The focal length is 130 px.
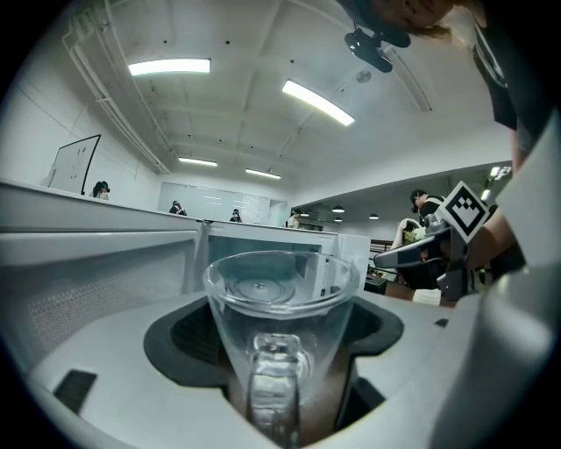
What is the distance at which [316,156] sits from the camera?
4414 millimetres

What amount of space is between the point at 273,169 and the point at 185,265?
578.4 cm

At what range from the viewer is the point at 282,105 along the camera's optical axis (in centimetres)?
244.9

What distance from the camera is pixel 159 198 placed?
12.575 feet

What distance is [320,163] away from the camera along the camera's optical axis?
4258 millimetres

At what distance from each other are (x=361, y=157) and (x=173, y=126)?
17.901 ft

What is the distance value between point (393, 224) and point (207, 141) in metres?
7.153

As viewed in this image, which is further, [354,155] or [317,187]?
[317,187]

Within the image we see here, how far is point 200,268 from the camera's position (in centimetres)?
25.1

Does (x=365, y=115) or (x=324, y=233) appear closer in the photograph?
(x=324, y=233)

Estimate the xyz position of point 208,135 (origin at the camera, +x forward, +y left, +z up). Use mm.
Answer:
(3515, 2320, 2889)

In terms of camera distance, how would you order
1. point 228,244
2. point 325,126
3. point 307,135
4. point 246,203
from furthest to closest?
point 246,203 → point 307,135 → point 325,126 → point 228,244

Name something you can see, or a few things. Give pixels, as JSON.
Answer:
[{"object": "cup", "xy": [280, 306]}]

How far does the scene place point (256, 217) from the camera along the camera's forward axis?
5315 millimetres

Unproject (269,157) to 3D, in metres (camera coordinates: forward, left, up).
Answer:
(4.655, 0.384, 2.520)

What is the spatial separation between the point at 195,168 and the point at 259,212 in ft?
10.079

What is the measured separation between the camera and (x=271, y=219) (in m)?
5.586

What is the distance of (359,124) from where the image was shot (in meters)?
2.480
